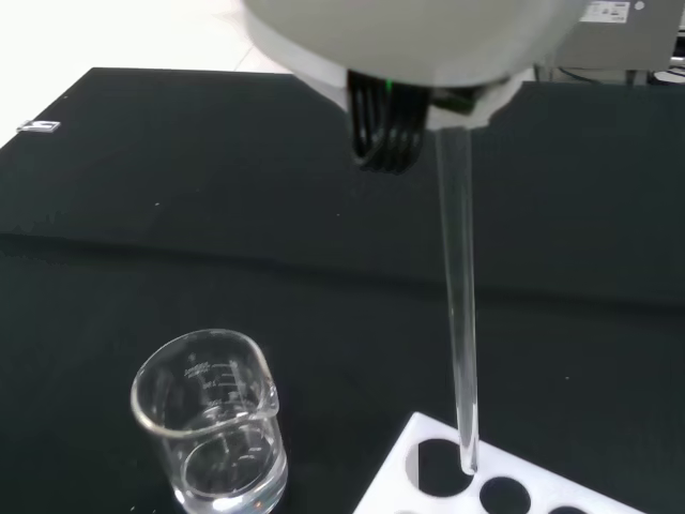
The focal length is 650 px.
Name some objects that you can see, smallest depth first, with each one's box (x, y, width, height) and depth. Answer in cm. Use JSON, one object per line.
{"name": "clear glass beaker", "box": [131, 329, 156, 185], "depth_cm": 38.4}
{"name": "gray metal box", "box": [553, 0, 132, 70], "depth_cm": 201.2}

